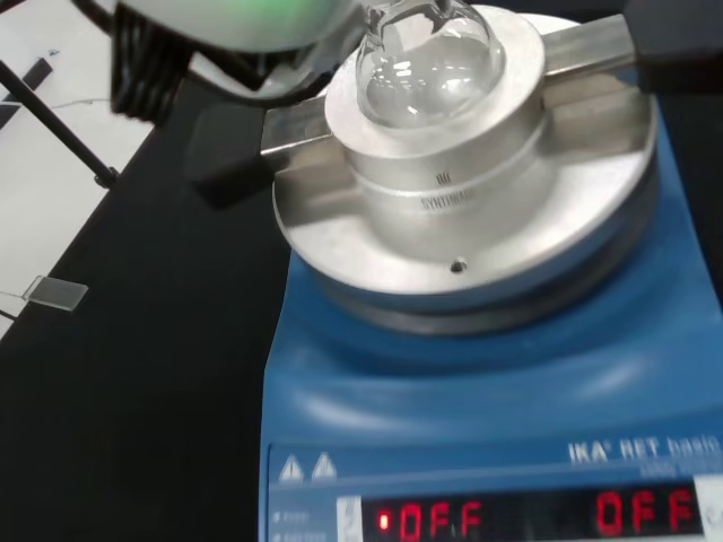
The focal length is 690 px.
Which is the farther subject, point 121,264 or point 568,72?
point 121,264

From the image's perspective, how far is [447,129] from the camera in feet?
0.700

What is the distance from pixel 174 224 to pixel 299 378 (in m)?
0.197

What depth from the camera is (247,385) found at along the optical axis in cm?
33.4

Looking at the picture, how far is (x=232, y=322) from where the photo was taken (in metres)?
0.361

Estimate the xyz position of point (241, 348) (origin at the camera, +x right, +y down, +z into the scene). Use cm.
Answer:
(-6.2, 3.9, 34.9)

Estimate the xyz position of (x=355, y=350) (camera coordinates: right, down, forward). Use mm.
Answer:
(-4, 30, 265)

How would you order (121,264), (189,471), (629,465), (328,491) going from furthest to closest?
(121,264)
(189,471)
(328,491)
(629,465)

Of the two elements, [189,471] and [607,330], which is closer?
[607,330]

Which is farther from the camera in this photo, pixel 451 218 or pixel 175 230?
pixel 175 230

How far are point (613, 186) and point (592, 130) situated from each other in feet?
0.081

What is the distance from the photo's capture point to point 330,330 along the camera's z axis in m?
0.274

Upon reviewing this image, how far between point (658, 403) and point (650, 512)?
0.033 metres

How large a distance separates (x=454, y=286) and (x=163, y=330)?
202 millimetres

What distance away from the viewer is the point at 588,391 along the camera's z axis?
229mm

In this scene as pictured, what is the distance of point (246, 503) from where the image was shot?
0.298 metres

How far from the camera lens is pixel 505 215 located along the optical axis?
0.231 m

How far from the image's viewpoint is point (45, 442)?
353 millimetres

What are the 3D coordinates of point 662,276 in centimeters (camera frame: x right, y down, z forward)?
(10.5, 0.1, 24.5)

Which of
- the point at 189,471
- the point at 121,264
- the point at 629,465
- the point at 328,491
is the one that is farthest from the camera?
the point at 121,264

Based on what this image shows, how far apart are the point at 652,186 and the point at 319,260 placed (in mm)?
120

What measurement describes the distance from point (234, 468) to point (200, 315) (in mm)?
94

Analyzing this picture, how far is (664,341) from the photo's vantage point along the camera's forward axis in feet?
0.755
